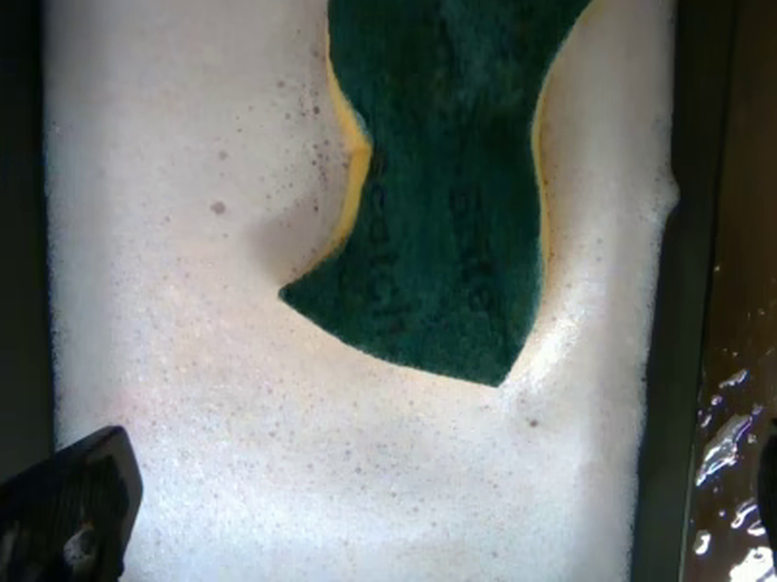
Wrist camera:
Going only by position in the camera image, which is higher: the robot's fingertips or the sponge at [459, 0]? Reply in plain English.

In the camera image, the sponge at [459, 0] appears higher than the robot's fingertips.

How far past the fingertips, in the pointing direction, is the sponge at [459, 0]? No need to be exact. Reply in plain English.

Along the gripper's pointing direction, the sponge at [459, 0] lies ahead of the fingertips by 10 centimeters.

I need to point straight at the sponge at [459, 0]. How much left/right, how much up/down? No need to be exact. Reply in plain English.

For a straight-on approach to the sponge at [459, 0], shift the end effector 0 centimeters right and 6 centimeters up.

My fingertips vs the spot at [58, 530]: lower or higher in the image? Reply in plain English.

The fingertips are higher in the image.

